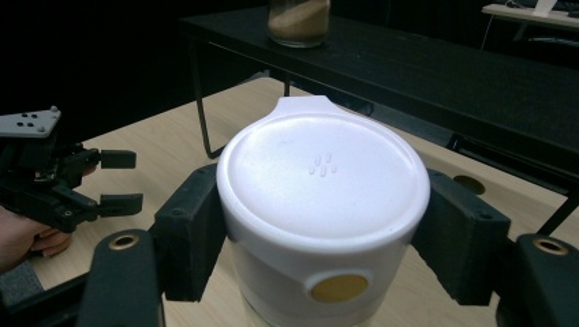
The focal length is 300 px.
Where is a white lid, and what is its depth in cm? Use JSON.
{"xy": [324, 188], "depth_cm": 8.1}
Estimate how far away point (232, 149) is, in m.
0.093
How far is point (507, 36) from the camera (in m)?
1.850
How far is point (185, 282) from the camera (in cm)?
7.3
